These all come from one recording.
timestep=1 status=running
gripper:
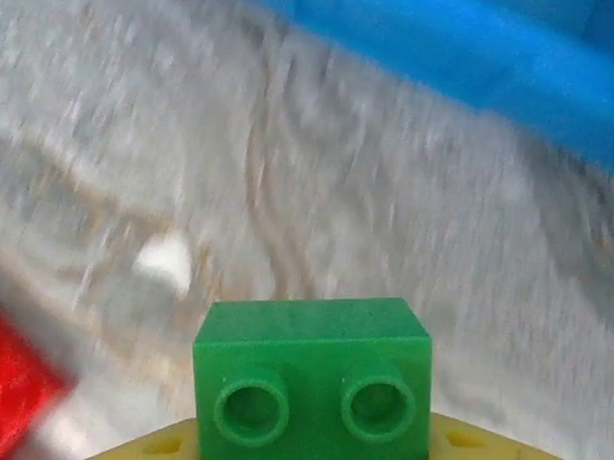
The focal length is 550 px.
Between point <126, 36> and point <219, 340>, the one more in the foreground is point <219, 340>.
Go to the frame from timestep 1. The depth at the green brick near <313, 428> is 75 mm.
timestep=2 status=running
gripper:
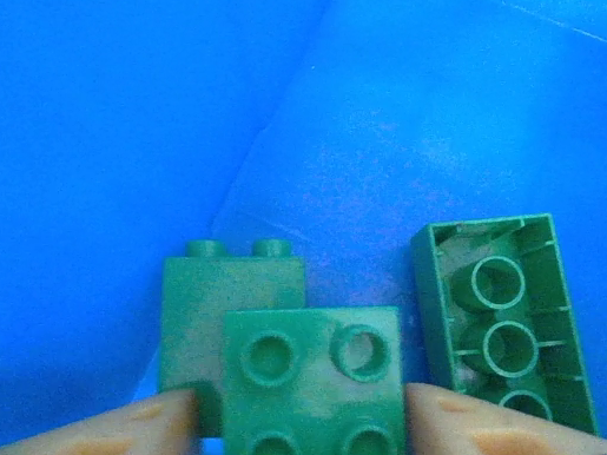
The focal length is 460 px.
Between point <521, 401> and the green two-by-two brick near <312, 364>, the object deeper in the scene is point <521, 401>.
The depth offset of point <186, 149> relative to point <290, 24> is -30 mm.
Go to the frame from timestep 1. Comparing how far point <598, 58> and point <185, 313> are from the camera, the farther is point <185, 313>.
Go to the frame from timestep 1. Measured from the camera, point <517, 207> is 202 mm away.
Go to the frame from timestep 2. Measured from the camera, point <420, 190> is 140 mm away.
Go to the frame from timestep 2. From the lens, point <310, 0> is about 133 mm away.
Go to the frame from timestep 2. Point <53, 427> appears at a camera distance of 86 mm.
